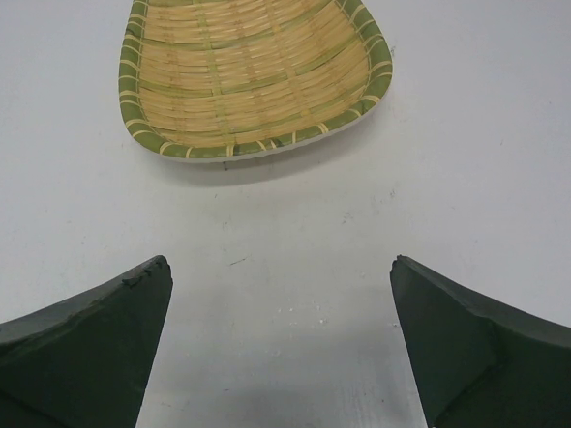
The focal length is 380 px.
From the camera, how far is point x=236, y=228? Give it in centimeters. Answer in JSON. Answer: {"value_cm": 21.8}
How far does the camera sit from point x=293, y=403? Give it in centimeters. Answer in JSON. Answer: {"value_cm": 17.2}
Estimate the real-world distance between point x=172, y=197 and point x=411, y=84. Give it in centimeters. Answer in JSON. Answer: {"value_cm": 17.8}
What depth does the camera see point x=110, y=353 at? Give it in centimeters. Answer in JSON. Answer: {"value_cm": 9.7}
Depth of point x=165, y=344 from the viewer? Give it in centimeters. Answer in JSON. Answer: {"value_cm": 19.0}
